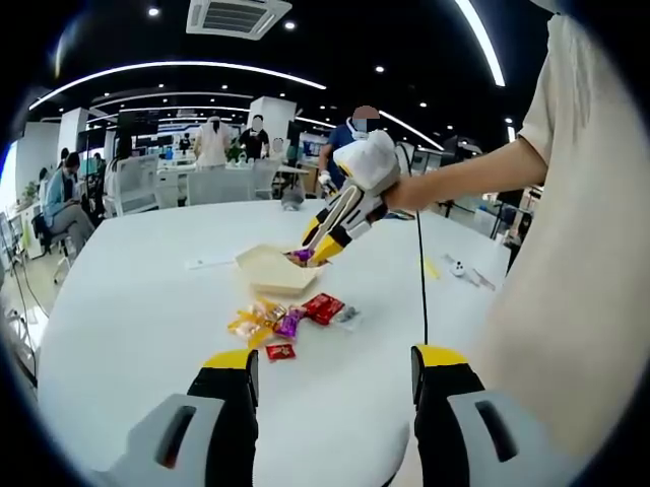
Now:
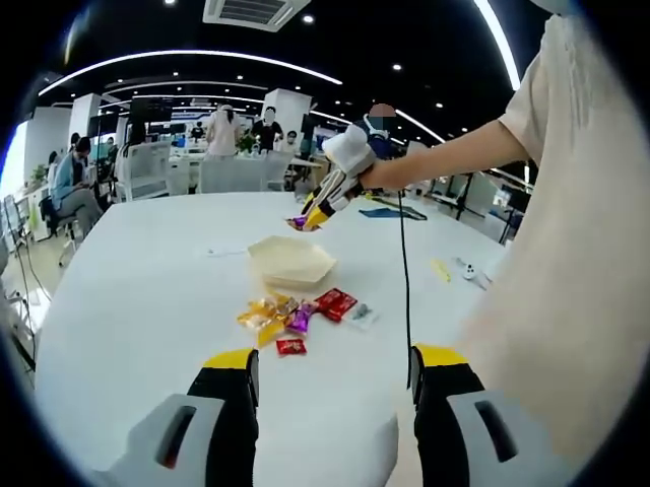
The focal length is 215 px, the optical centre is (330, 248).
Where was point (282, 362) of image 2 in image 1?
[273, 366]
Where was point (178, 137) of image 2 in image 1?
[165, 149]
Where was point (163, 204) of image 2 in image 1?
[153, 217]
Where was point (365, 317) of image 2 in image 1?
[352, 319]
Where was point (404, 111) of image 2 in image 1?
[388, 112]
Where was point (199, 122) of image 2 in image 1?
[186, 133]
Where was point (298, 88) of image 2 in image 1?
[282, 95]
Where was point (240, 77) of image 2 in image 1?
[224, 87]
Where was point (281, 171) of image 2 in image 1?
[269, 179]
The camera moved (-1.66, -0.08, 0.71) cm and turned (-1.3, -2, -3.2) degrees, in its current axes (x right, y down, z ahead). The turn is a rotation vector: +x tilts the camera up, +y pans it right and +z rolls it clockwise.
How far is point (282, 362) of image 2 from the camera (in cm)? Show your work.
Match in image 1: (273, 366)
Lens distortion: too large to triangulate
Depth by eye ≈ 28.3 cm
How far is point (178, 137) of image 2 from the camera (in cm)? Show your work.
Match in image 1: (165, 149)
Lens distortion: too large to triangulate
Depth by eye ≈ 442.0 cm
